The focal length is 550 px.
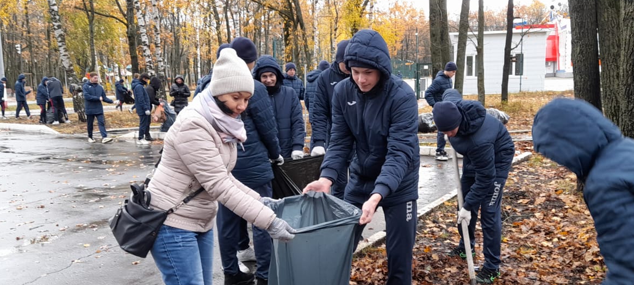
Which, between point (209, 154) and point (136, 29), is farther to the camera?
point (136, 29)

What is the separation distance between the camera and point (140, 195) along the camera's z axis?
290cm

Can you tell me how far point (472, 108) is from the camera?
4.58 meters

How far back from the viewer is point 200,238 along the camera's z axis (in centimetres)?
319

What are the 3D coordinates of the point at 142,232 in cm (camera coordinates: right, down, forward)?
(-88, 46, 283)

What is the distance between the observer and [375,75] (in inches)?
133

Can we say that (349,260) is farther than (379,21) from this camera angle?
No

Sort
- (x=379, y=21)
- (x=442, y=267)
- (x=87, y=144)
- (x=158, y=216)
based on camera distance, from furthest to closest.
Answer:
1. (x=379, y=21)
2. (x=87, y=144)
3. (x=442, y=267)
4. (x=158, y=216)

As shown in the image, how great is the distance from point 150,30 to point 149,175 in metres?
26.6

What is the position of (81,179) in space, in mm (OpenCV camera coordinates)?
(-4142, 668, 9952)

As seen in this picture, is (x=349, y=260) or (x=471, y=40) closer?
(x=349, y=260)

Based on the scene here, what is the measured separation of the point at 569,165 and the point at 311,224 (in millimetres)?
1809

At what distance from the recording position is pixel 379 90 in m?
3.46

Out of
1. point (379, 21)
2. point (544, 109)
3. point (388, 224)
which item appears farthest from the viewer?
point (379, 21)

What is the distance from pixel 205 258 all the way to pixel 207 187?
582 mm

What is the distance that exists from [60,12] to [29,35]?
9580 mm

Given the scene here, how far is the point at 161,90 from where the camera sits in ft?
63.7

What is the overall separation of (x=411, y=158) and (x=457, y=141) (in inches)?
52.3

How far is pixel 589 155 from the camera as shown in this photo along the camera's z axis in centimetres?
194

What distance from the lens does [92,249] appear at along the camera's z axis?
6009mm

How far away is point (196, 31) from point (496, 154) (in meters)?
35.2

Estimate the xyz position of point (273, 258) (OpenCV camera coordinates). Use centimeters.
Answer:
(-24, 65, 308)

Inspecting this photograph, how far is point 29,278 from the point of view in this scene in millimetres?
5216
